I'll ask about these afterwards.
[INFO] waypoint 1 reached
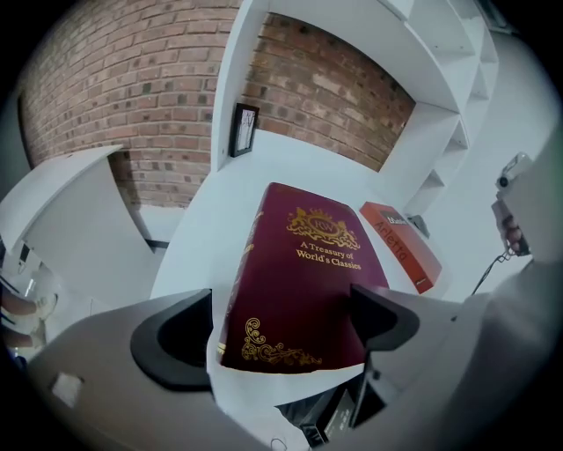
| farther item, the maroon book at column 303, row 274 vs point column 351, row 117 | point column 351, row 117 |
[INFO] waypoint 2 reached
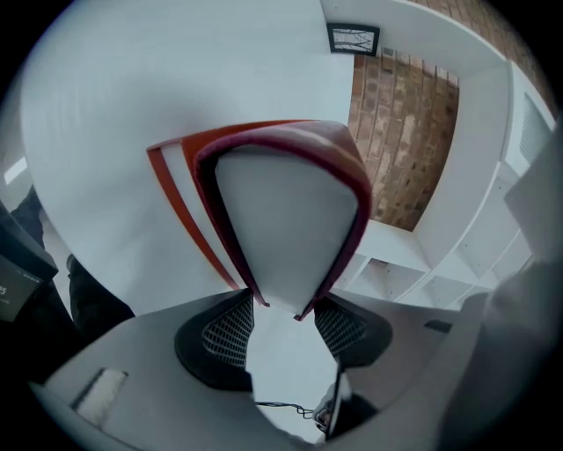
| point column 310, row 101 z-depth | 20.2 centimeters |
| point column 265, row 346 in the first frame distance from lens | 6.7 centimeters |
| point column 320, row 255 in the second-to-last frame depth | 12.1 centimeters |
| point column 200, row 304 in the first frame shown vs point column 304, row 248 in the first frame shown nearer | point column 200, row 304 in the first frame shown |
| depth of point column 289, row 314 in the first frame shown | 8.6 centimeters |
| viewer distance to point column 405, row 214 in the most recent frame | 52.3 centimeters |
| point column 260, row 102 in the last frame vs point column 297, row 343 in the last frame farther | point column 297, row 343 in the last frame |
